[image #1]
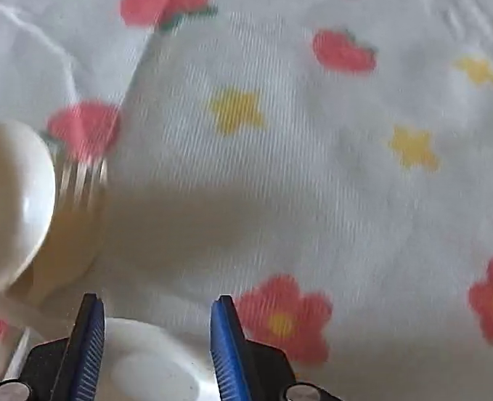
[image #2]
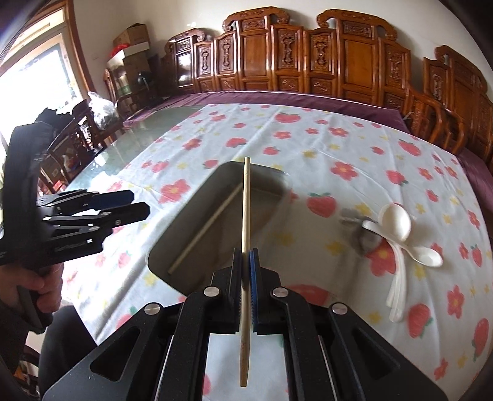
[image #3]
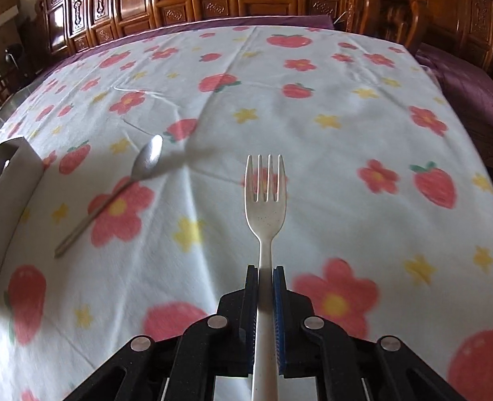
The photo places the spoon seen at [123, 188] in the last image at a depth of 7.9 inches.
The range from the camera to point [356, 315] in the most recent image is 4.9 inches.
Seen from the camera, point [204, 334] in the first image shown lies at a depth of 5.6 inches.
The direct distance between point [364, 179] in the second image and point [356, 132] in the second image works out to 8.2 inches.
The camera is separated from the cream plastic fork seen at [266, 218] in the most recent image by 5.7 inches.
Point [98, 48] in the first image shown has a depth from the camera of 8.0 inches.
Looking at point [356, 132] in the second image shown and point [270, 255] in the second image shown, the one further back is point [356, 132] in the second image shown.
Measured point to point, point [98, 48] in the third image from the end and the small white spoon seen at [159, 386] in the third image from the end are 6.3 inches apart.
